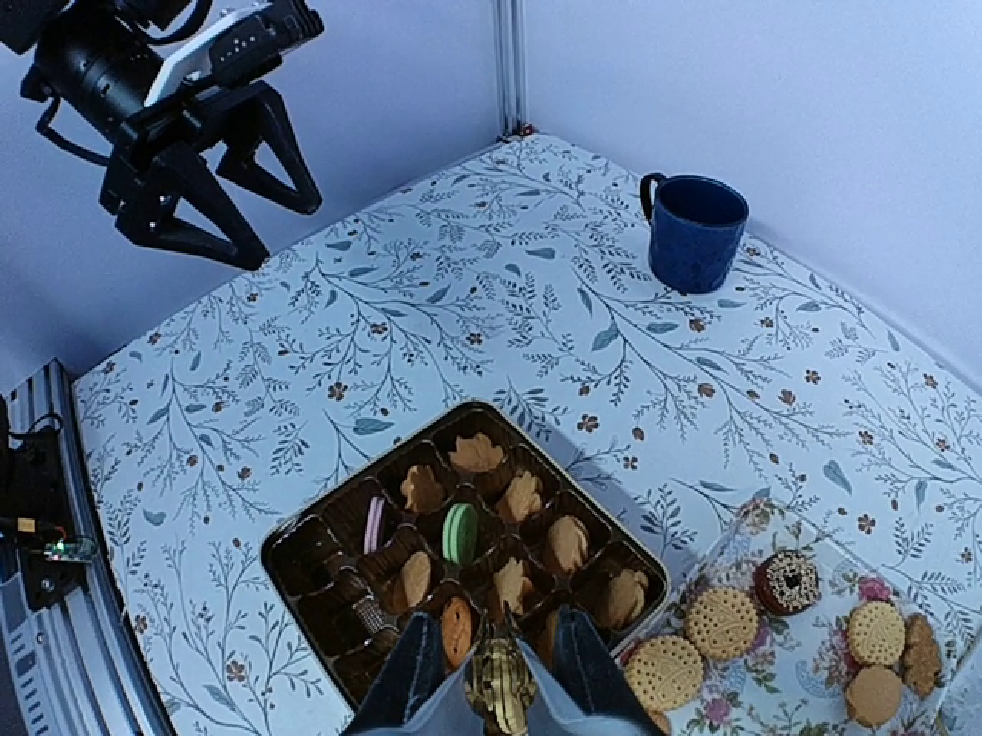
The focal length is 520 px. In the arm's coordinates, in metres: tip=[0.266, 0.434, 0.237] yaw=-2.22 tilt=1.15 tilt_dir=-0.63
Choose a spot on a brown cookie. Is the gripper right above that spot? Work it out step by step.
Brown cookie: at (568, 537)
Where the gripper would land: (526, 702)
Offset right in the picture ≈ 0.030 m
Offset up in the picture ≈ 0.093 m
Picture right, in the arm's axes = (cos(yaw), sin(yaw)) = (cos(-2.22), sin(-2.22)) = (-0.605, -0.797)
Picture up, in the arm's axes = (-sin(yaw), cos(yaw)) = (0.797, -0.605)
Move = offset right × picture right + offset up × picture up = 0.030 × (-0.605, -0.797) + 0.093 × (0.797, -0.605) = (0.056, -0.080) m
Target = tip + move = (0.266, 0.434) + (0.056, -0.080) = (0.322, 0.354) m
Distance to move = √(0.056² + (-0.080)²) = 0.098 m
Lined up (within 0.02 m)? 0.098 ≥ 0.02, so no
